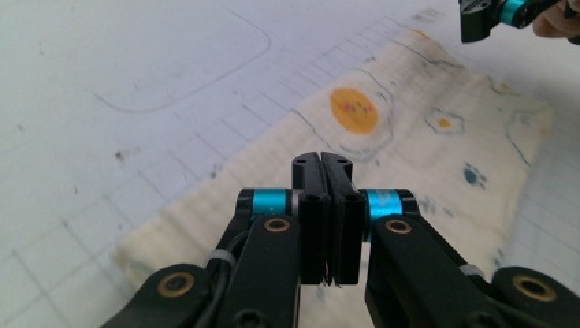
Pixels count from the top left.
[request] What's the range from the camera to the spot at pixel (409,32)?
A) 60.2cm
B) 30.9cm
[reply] B
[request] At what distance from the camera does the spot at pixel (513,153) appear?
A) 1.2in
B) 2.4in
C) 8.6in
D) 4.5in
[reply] C
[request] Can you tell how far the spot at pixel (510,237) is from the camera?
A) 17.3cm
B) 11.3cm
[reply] A
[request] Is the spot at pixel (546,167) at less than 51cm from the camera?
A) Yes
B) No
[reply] A
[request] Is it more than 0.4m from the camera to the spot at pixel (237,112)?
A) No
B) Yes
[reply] A
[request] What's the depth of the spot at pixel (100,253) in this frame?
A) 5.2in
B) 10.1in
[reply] A
